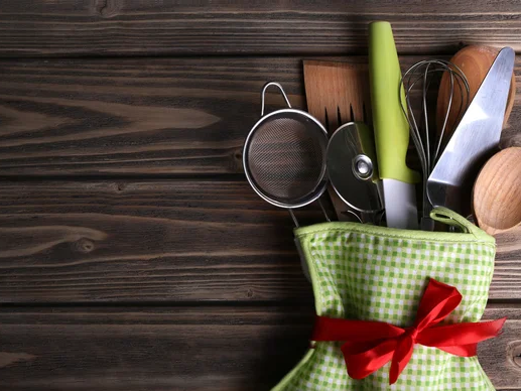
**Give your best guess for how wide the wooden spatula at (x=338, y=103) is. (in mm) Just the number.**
54

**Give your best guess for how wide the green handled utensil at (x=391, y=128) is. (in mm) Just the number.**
27

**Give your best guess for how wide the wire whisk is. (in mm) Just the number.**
51

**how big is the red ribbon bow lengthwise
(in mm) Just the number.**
151

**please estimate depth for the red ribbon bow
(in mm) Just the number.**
676

